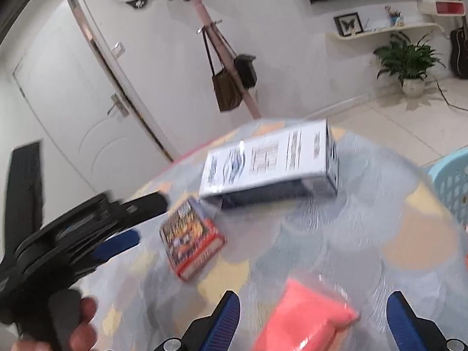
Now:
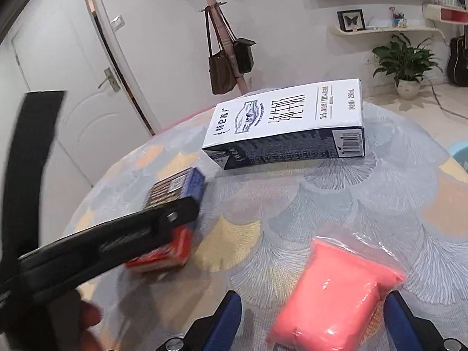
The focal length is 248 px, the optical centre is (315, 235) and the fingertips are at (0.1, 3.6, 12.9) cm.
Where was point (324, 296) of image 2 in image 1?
[291, 327]
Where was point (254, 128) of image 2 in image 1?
[238, 179]
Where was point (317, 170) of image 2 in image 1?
[296, 211]
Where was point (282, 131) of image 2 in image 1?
[260, 182]
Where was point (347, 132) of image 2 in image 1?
[312, 181]
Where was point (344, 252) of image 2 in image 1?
[308, 290]
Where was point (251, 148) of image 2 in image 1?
[239, 194]
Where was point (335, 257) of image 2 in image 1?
[301, 294]
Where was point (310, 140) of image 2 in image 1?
[285, 186]
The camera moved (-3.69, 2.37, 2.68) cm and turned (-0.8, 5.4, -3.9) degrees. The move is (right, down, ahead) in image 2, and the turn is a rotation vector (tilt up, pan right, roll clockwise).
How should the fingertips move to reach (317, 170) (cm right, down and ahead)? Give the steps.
Same point in image 1: (296, 211)
Lens distortion: small
Without the rotation = (296, 211) rotated by (0.8, -5.4, 3.9) degrees = (274, 205)
Shift in x = 274 - 317 = -43 px
Pixels from centre = 274 - 315 = -41 px
Depth = (focal length * move right - pixels from centre * move ahead) / shift = (248 * (-3.69) - (-41) * 2.68) / (-43) = (-915.12 - (-109.88)) / (-43) = -805.24 / (-43) = 18.7 cm
Right of the camera = (x - centre x) * depth / focal length = (317 - 315) * 18.7 / 248 = 0.2 cm
Down from the camera = (y - centre y) * depth / focal length = (170 - 235) * 18.7 / 248 = -4.9 cm
From the fingertips = (right, down, depth) - fingertips = (0.2, -4.9, 18.7) - (0.1, 3.6, 12.9) = (0.1, -8.5, 5.8) cm
Would closing now pinch that exact spot? no
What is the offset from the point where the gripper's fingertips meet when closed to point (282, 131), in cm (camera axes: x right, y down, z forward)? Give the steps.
Same point in image 1: (260, 182)
Lens distortion: small
Without the rotation = (260, 182) rotated by (0.8, -5.4, 3.9) degrees = (239, 172)
Shift in x = 239 - 282 = -43 px
Pixels from centre = 239 - 315 = -76 px
Depth = (focal length * move right - pixels from centre * move ahead) / shift = (248 * (-3.69) - (-76) * 2.68) / (-43) = (-915.12 - (-203.68)) / (-43) = -711.44 / (-43) = 16.5 cm
Right of the camera ~ -2.4 cm
Down from the camera ~ -7.4 cm
From the fingertips = (right, down, depth) - fingertips = (-2.4, -7.4, 16.5) - (0.1, 3.6, 12.9) = (-2.5, -11.0, 3.6) cm
Would closing now pinch that exact spot? no
